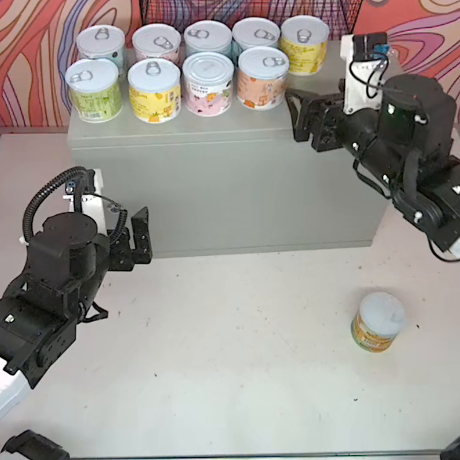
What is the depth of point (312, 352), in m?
0.897
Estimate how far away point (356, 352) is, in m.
0.894
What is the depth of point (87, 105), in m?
0.727
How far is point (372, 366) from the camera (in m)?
0.880
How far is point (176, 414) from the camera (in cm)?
82.4
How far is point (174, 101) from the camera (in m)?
0.740
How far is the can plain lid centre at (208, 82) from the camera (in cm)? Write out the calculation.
Physical span ≈ 10.3 cm
Opposite edges: (208, 49), (208, 116)
Span in the image = 116 − 49 = 67 px
Focal length ≈ 510 px
Distance from the camera = focal length × physical span / span in the image = 510 × 10.3 / 67 = 78.4 cm
